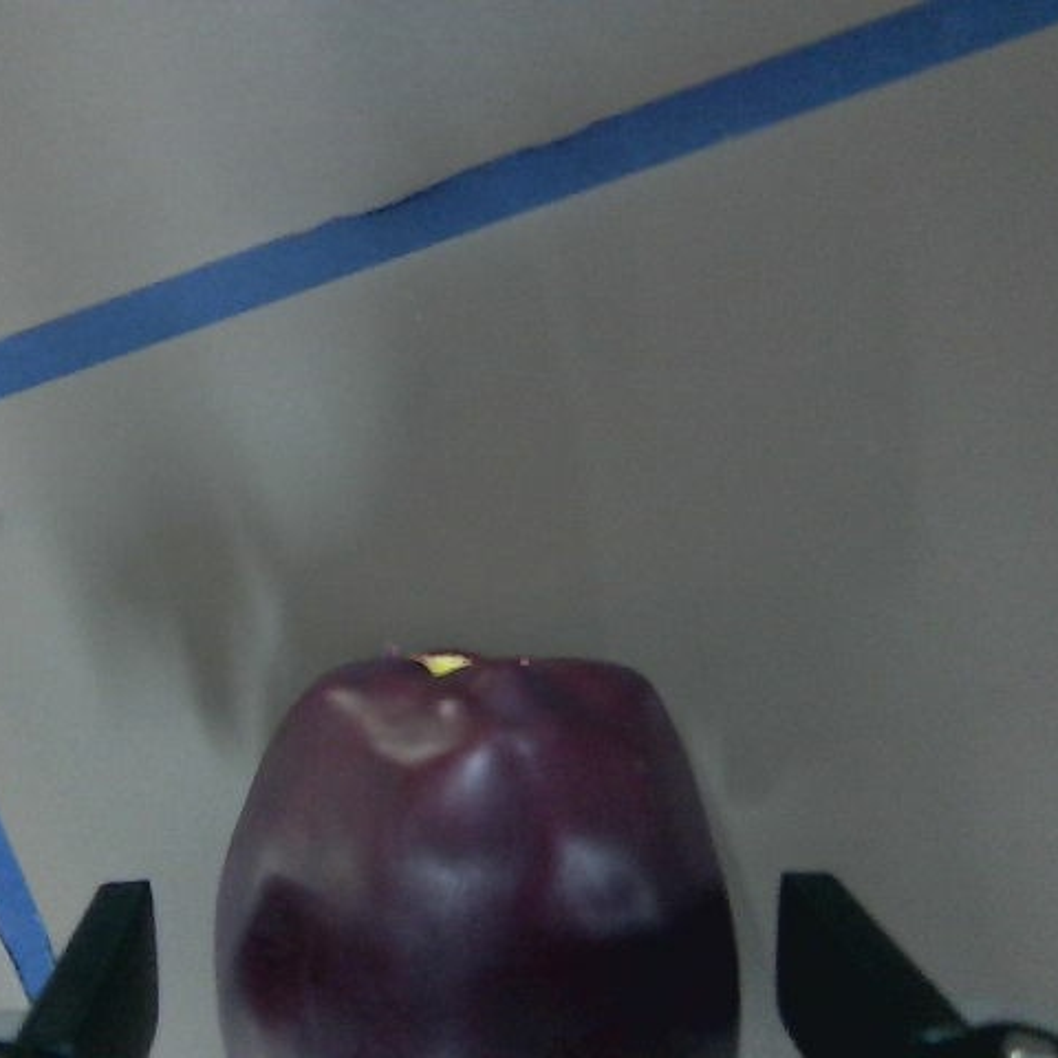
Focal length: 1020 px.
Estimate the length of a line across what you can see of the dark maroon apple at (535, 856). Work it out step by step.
True span ≈ 8.0 cm
Edge pixels: (228, 856), (717, 856)
Span in pixels = 717 - 228 = 489 px
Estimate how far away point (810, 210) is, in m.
0.166
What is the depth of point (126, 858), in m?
0.199
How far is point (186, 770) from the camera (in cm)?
19.5
